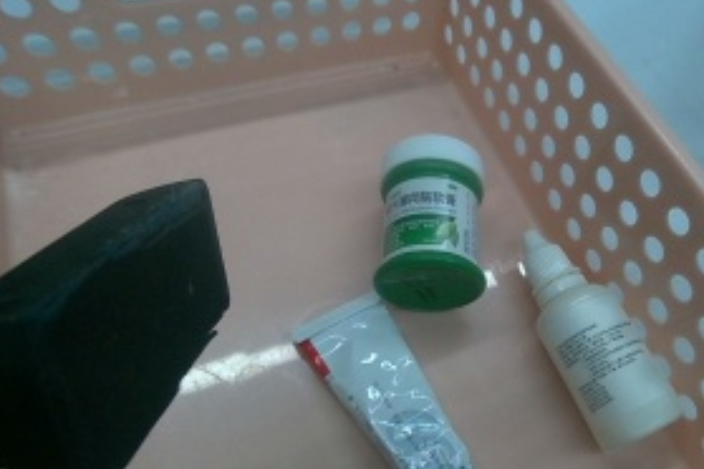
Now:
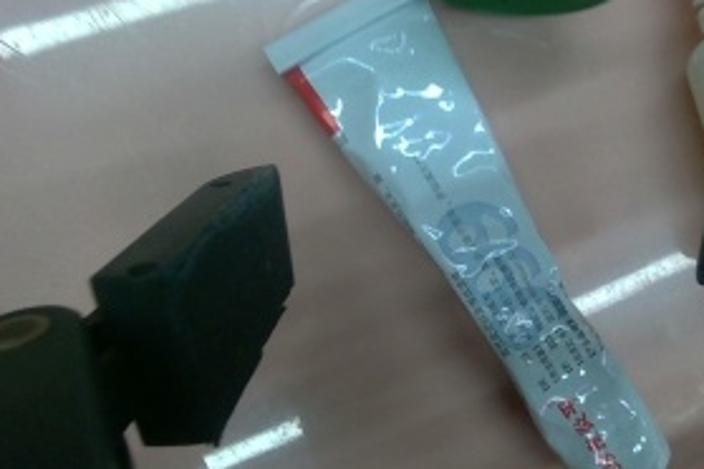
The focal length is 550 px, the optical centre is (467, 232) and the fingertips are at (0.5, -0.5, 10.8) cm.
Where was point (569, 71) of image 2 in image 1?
[470, 339]
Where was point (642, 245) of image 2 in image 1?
[531, 453]
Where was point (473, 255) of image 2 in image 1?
[410, 442]
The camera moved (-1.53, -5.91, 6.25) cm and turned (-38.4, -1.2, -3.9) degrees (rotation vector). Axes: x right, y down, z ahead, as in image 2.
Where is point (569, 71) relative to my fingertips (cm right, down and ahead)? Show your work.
Match in image 1: (470, 339)
Lens distortion: small
With the camera's turn undone = (470, 339) rotated by (38.4, 1.2, 3.9) degrees = (489, -52)
Disparity in y = -52 - 71 = -123 px
Pixels from centre = -52 - 232 = -284 px
Depth = (focal length · move down - pixels from centre · move ahead) / disparity = (550 · (-5.91) - (-284) · 6.25) / (-123) = (-3250.5 - (-1775)) / (-123) = -1475.5 / (-123) = 12.0 cm
Right of the camera = (x - centre x) · depth / focal length = (569 - 467) · 12.0 / 550 = 2.2 cm
Down from the camera = (y - centre y) · depth / focal length = (71 - 232) · 12.0 / 550 = -3.5 cm
Offset = (right, down, depth) - fingertips = (2.2, -3.5, 12.0) - (0.5, -0.5, 10.8) = (1.7, -3.0, 1.2) cm
Between the fingers? no
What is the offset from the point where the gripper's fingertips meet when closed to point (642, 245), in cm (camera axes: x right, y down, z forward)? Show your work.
Match in image 1: (531, 453)
Lens distortion: small
With the camera's turn undone = (531, 453) rotated by (38.4, 1.2, 3.9) degrees = (539, 74)
Disparity in y = 74 - 245 = -171 px
Pixels from centre = 74 - 232 = -158 px
Depth = (focal length · move down - pixels from centre · move ahead) / disparity = (550 · (-5.91) - (-158) · 6.25) / (-171) = (-3250.5 - (-987.5)) / (-171) = -2263 / (-171) = 13.2 cm
Right of the camera = (x - centre x) · depth / focal length = (642 - 467) · 13.2 / 550 = 4.2 cm
Down from the camera = (y - centre y) · depth / focal length = (245 - 232) · 13.2 / 550 = 0.3 cm
Offset = (right, down, depth) - fingertips = (4.2, 0.3, 13.2) - (0.5, -0.5, 10.8) = (3.7, 0.8, 2.4) cm
Between the fingers? no
